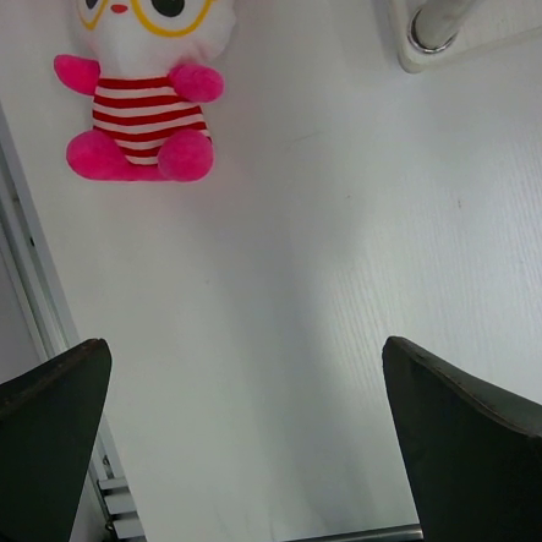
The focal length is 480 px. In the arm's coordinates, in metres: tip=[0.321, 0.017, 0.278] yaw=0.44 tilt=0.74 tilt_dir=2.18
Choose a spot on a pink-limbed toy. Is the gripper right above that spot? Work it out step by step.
Pink-limbed toy: at (149, 80)
Where the gripper would land: (295, 268)
Offset right in the picture ~ -0.095 m
Offset up in the picture ~ 0.136 m
Picture right, in the arm's axes = (cos(yaw), sin(yaw)) = (cos(0.44), sin(0.44)) = (0.905, 0.426)
Picture up, in the arm's axes = (-sin(yaw), cos(yaw)) = (-0.426, 0.905)
Move = offset right * picture right + offset up * picture up = -0.095 * (0.905, 0.426) + 0.136 * (-0.426, 0.905) = (-0.144, 0.083) m
Target = tip + move = (0.321, 0.017) + (-0.144, 0.083) = (0.177, 0.100) m
Length of the move = sqrt((-0.144)**2 + 0.083**2) = 0.166 m
Lined up (within 0.02 m)? 0.166 >= 0.02, so no
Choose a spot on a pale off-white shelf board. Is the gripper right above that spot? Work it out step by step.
Pale off-white shelf board: at (502, 20)
Where the gripper would land: (295, 268)
Offset right in the picture ~ 0.130 m
Offset up in the picture ~ 0.162 m
Picture right, in the arm's axes = (cos(yaw), sin(yaw)) = (cos(0.44), sin(0.44)) = (0.905, 0.426)
Picture up, in the arm's axes = (-sin(yaw), cos(yaw)) = (-0.426, 0.905)
Move = offset right * picture right + offset up * picture up = 0.130 * (0.905, 0.426) + 0.162 * (-0.426, 0.905) = (0.049, 0.202) m
Target = tip + move = (0.321, 0.017) + (0.049, 0.202) = (0.370, 0.219) m
Length of the move = sqrt(0.049**2 + 0.202**2) = 0.208 m
Lined up (within 0.02 m)? 0.208 >= 0.02, so no
